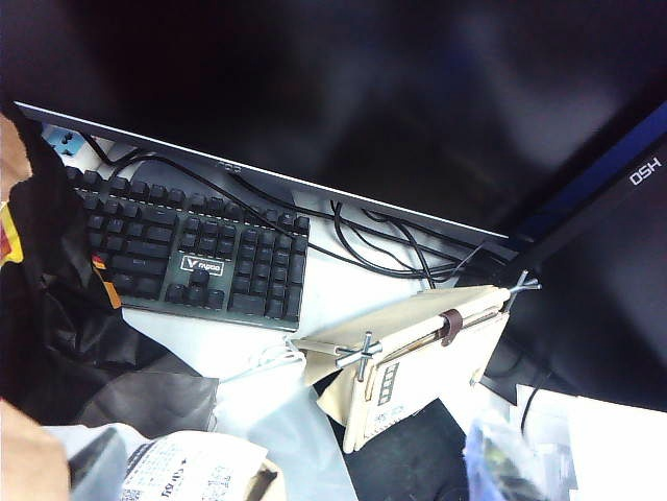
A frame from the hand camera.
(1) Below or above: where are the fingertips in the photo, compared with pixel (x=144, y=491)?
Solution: above
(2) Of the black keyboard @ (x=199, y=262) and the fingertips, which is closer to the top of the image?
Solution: the black keyboard @ (x=199, y=262)
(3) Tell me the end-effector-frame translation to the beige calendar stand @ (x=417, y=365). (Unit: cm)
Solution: 7.8 centimeters right, then 25.3 centimeters down, then 27.1 centimeters forward
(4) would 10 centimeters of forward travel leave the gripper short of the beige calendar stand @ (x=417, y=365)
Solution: yes
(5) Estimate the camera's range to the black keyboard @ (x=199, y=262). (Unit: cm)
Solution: approx. 50.8 centimeters
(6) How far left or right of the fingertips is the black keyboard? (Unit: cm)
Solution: 14.8 centimeters left
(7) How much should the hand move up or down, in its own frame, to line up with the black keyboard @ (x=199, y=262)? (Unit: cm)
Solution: 19.6 centimeters down
